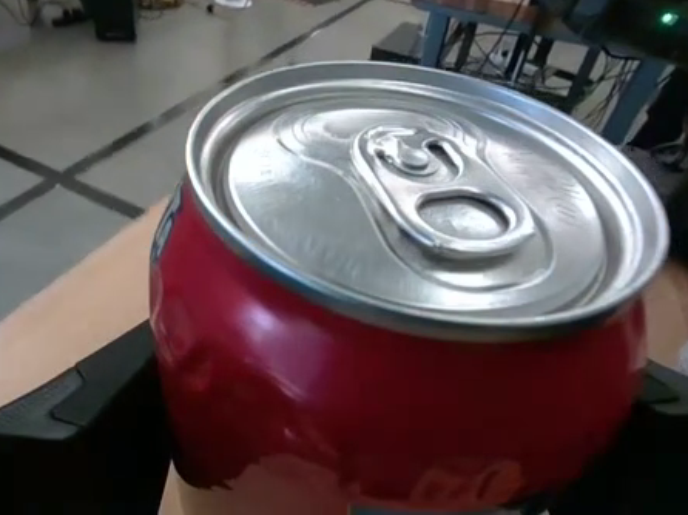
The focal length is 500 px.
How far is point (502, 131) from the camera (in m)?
0.083
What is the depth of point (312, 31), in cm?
362.0
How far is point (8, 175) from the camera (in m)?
1.964
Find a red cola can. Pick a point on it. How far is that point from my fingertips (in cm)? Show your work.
Where the fingertips would meet: at (334, 329), depth ≈ 11.0 cm
Red cola can: at (414, 232), depth ≈ 6.2 cm
Ahead = object depth − fingertip depth = 6.2 − 11.0 = -4.8 cm
Right of the fingertips ≈ 0.6 cm
Down from the fingertips ≈ -2.0 cm
Distance = √(ahead² + right² + down²) = √((-4.8)² + 0.6² + (-2.0)²) = 5.2 cm
